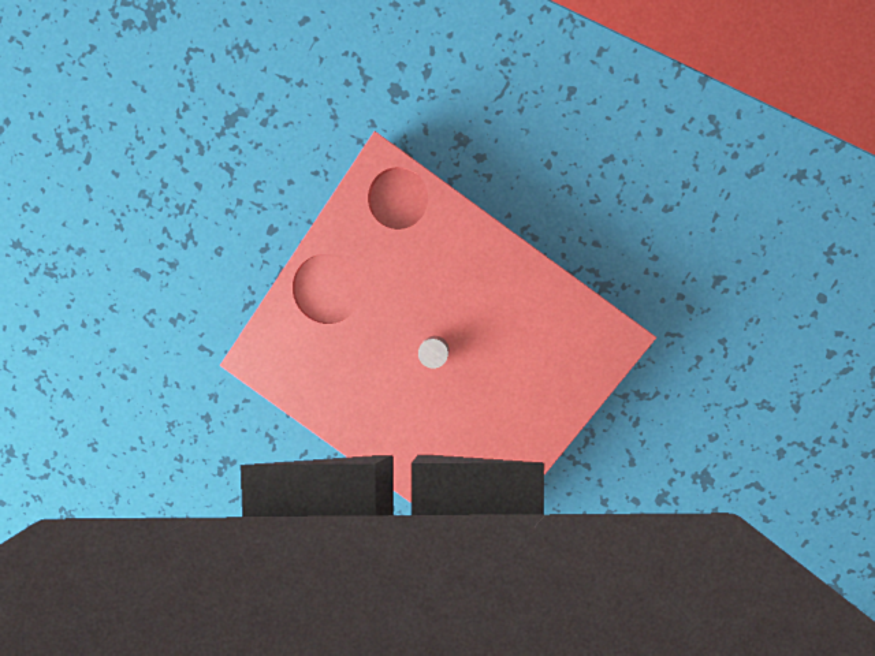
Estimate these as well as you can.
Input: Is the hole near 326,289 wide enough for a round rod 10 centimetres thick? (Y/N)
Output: N
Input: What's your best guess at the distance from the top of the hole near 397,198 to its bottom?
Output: 1 centimetre
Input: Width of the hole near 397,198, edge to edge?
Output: 4 centimetres
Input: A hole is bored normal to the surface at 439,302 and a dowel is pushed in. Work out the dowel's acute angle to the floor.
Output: 90°
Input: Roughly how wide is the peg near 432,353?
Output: 2 centimetres
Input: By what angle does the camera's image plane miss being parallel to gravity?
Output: 80°
